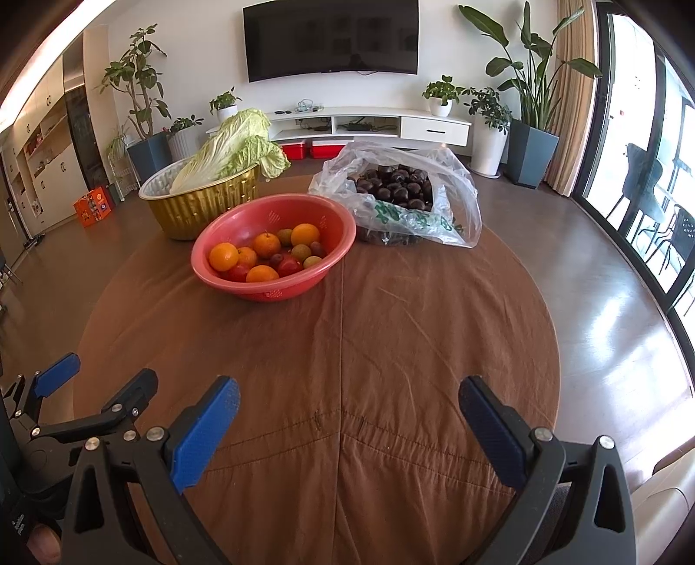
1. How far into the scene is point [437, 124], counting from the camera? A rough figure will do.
Approximately 61 inches.
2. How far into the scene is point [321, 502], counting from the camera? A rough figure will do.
Approximately 6 inches.
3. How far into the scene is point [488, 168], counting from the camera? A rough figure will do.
Approximately 68 inches.
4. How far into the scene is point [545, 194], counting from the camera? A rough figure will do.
Approximately 68 inches.
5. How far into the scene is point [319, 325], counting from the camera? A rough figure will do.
Approximately 11 inches.
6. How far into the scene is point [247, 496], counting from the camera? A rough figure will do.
Approximately 6 inches.
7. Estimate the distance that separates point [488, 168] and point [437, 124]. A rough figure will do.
Somewhere around 22 inches.
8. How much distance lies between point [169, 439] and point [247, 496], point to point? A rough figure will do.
Estimated: 6 inches.
